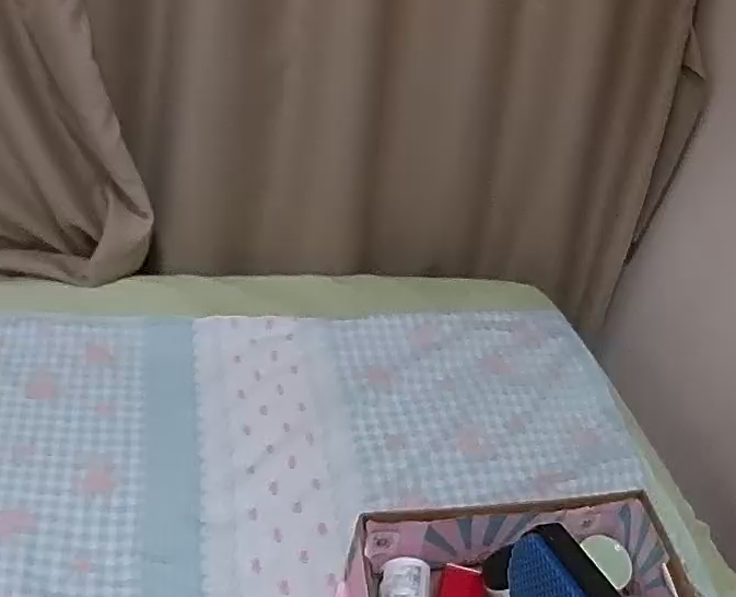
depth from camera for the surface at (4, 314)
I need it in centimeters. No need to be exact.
About 79 centimeters.

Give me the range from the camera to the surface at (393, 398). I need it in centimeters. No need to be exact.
About 79 centimeters.

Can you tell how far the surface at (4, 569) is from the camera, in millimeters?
About 510 millimeters.

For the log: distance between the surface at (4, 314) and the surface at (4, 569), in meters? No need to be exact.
About 0.39 meters.

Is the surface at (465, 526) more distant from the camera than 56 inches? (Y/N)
N.

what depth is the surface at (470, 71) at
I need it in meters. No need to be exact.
About 0.94 meters.

